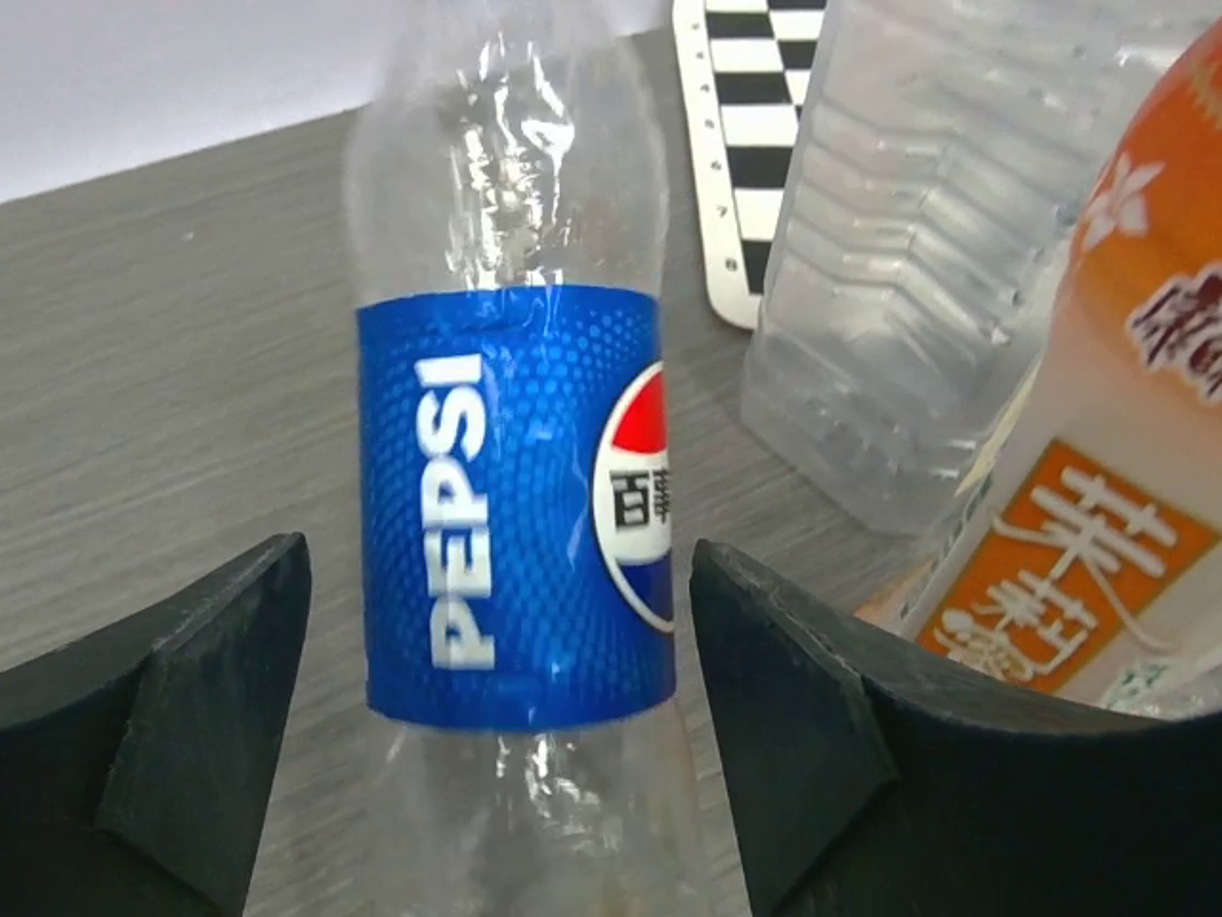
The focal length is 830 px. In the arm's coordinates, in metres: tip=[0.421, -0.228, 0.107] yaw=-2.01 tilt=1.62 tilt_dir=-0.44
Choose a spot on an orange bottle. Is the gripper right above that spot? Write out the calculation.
Orange bottle: pixel (1140, 539)
Where the gripper would land: (495, 562)
Gap right in the image ≈ 0.085 m
Gap up in the image ≈ -0.025 m (measured parallel to the ground, though from here the point appears above the landing spot)
Image right, in the arm's axes = (cos(yaw), sin(yaw)) = (cos(-2.01), sin(-2.01)) = (-0.425, -0.905)
Image up, in the arm's axes = (-sin(yaw), cos(yaw)) = (0.905, -0.425)
Move = gap right · image right + gap up · image up = 0.085 · (-0.425, -0.905) + (-0.025) · (0.905, -0.425) = (-0.059, -0.066) m
Target = tip + move = (0.421, -0.228) + (-0.059, -0.066) = (0.362, -0.294) m
Length of the move = √((-0.059)² + (-0.066)²) = 0.089 m
Lined up (within 0.02 m)? 0.089 ≥ 0.02, so no
